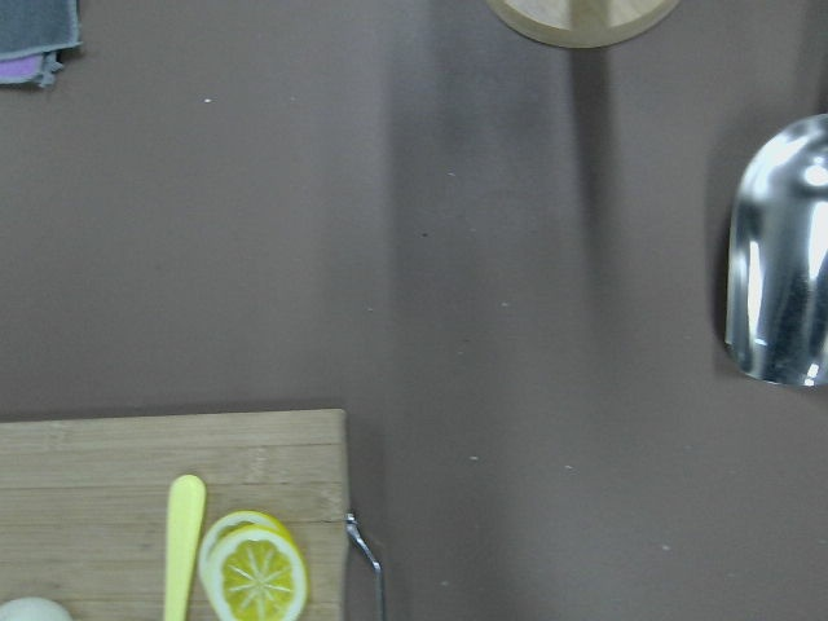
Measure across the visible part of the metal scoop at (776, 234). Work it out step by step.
Real span ≈ 13.9 cm
Opposite edges: (776, 135), (776, 382)
Apparent span = 382 − 135 = 247 px
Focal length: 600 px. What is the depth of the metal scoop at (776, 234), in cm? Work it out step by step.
Distance = focal length × real span / apparent span = 600 × 13.9 / 247 = 33.8 cm
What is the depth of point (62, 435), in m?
0.386
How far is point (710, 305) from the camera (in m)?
0.361
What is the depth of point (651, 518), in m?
0.349
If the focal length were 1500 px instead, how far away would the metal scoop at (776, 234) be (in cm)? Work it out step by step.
Distance = focal length × real span / apparent span = 1500 × 13.9 / 247 = 84.4 cm
